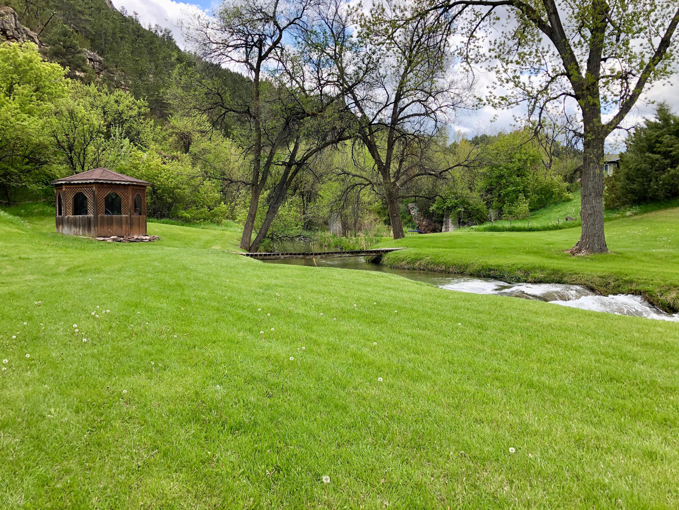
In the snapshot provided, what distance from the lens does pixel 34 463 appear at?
9.30 feet

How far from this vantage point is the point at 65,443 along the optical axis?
3070 mm

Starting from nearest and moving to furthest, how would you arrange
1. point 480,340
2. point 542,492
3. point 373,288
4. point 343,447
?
point 542,492 < point 343,447 < point 480,340 < point 373,288

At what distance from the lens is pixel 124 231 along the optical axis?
22.0 meters

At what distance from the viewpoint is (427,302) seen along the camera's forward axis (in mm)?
8266

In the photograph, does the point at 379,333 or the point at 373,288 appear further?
the point at 373,288

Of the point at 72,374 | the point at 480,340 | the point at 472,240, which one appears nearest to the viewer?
the point at 72,374

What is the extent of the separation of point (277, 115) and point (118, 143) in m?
22.6

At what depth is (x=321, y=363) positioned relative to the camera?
4.68 m

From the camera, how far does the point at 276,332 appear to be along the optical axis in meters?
5.83

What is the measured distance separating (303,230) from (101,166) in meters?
18.7

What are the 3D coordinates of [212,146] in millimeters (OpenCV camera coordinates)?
(-14743, -12612, 39469)

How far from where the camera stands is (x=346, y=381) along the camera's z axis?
13.9ft

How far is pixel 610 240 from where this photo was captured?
1991 cm

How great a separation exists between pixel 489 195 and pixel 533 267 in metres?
36.0

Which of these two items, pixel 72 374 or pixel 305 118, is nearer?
pixel 72 374

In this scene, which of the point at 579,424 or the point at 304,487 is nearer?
the point at 304,487

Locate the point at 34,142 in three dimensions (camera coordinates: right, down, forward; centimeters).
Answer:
(-2217, -814, 2475)

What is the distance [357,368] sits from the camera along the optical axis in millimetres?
4578

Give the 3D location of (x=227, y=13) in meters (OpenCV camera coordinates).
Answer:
(-5.68, -12.17, 17.20)

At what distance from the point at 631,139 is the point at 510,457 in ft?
57.5

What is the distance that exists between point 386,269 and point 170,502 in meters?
17.6

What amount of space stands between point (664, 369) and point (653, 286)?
8379 millimetres
